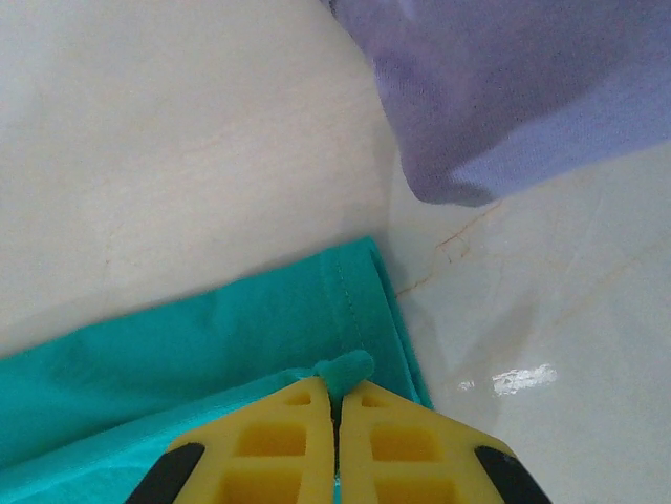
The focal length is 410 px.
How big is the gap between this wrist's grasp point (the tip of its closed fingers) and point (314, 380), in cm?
1.0

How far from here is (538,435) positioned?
14.6 centimetres

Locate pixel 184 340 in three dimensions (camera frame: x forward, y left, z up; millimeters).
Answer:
(158, 57, -34)

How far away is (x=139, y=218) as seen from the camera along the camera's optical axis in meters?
0.155

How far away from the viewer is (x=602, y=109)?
8.2 centimetres

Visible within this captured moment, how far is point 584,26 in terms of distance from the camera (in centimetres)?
7.5

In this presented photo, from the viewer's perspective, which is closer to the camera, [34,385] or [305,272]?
[305,272]

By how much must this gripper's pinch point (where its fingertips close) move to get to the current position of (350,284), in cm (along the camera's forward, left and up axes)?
(4.6, -0.4, 2.3)

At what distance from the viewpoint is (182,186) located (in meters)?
0.148

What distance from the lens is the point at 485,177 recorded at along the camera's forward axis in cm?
9.4

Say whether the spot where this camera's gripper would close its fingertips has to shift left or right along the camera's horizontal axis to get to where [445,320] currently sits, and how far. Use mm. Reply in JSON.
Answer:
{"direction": "right", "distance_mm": 37}

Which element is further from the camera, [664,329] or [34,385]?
[34,385]

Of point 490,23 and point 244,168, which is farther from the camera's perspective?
point 244,168

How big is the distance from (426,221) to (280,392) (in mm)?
77

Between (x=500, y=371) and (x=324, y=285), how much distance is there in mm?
68

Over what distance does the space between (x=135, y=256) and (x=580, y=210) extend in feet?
0.514

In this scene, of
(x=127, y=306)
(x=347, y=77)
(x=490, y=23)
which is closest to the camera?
(x=490, y=23)

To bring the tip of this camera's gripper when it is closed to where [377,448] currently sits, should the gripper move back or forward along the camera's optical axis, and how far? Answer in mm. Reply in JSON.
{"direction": "back", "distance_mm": 22}

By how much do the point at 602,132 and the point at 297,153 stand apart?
0.086m

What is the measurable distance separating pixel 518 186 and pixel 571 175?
3.9cm

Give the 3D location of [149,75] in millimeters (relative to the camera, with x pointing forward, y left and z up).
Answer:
(140, 63, 61)

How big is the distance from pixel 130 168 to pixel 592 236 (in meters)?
0.159

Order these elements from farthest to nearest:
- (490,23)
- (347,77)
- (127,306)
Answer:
(127,306), (347,77), (490,23)

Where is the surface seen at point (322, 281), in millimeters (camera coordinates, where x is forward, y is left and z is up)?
(143, 4, -10)

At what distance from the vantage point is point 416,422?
0.071 m

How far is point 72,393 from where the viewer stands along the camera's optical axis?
16.9 cm

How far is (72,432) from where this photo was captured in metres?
0.171
